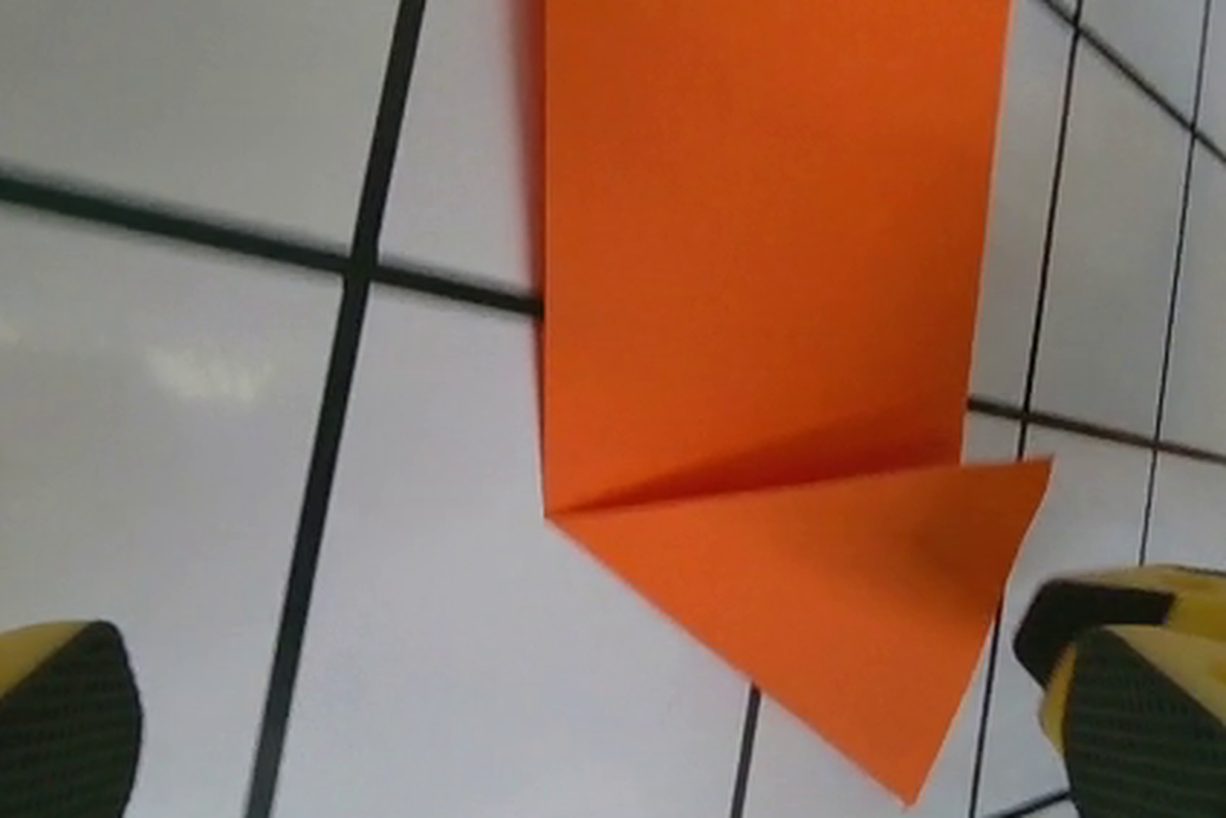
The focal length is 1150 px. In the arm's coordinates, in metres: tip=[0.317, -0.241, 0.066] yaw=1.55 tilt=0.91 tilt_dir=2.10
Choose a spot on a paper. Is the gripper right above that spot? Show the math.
Paper: at (779, 212)
Where the gripper would land: (246, 547)
Offset right in the image: about 0.090 m
Offset up in the image: about 0.039 m
Image right, in the arm's axes = (cos(yaw), sin(yaw)) = (cos(1.55), sin(1.55)) = (0.021, 1.000)
Image up, in the arm's axes = (-sin(yaw), cos(yaw)) = (-1.000, 0.021)
Move = offset right * image right + offset up * image up = 0.090 * (0.021, 1.000) + 0.039 * (-1.000, 0.021) = (-0.037, 0.091) m
Goal = tip + move = (0.317, -0.241) + (-0.037, 0.091) = (0.280, -0.150) m
Length of the move = sqrt((-0.037)^2 + 0.091^2) = 0.098 m
Lined up (within 0.02 m)? 0.098 >= 0.02, so no
